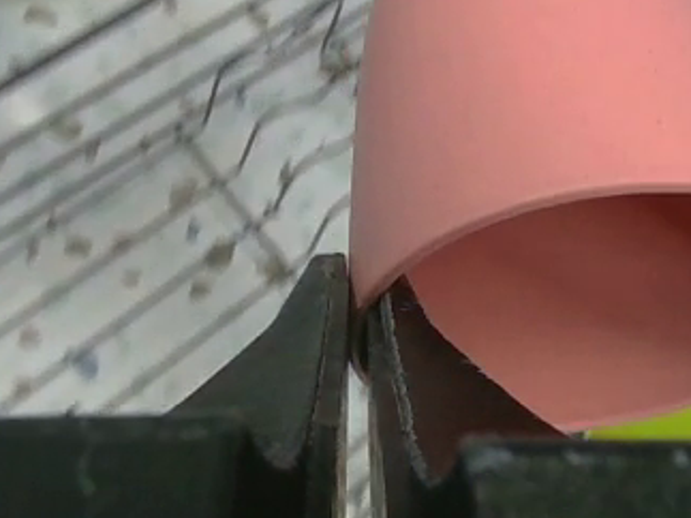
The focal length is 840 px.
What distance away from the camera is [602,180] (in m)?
0.100

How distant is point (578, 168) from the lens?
102 millimetres

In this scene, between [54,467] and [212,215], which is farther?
[212,215]

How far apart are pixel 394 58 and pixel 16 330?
1.152 feet

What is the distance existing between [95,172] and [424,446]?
424 mm

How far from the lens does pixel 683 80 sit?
0.114m

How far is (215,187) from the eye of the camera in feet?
1.570

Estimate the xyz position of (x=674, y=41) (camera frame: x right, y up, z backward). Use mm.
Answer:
(49, 32, -122)

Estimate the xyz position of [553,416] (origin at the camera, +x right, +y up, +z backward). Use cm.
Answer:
(3.8, -2.9, -15.7)

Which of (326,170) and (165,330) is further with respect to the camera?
(326,170)

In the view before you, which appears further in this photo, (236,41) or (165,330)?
(236,41)

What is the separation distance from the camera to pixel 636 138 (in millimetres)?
104

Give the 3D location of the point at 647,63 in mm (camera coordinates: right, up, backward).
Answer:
(43, 28, -116)

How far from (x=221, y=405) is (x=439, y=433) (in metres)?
0.022

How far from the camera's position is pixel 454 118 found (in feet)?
0.389

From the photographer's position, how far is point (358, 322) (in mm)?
122

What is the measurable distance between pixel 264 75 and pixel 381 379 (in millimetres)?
432

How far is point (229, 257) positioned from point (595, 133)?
376 millimetres

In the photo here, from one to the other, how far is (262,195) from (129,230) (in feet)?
0.248

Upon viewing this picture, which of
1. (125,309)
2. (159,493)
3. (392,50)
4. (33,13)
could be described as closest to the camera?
(159,493)

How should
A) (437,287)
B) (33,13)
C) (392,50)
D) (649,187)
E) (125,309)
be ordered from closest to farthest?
(649,187) < (392,50) < (437,287) < (125,309) < (33,13)

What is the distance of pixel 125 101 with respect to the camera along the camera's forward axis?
48.2 centimetres

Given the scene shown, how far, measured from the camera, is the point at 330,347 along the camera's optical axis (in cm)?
10.4
